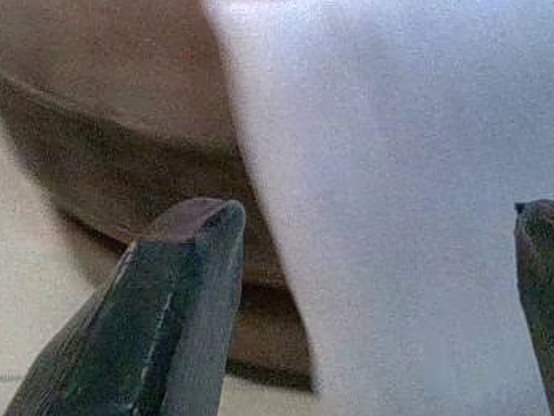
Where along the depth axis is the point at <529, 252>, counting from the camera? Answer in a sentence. The depth is 3.8 inches.
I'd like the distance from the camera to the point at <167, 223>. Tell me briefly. Approximately 3.5 inches.
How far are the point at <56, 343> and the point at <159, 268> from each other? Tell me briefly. About 0.5 inches apart.
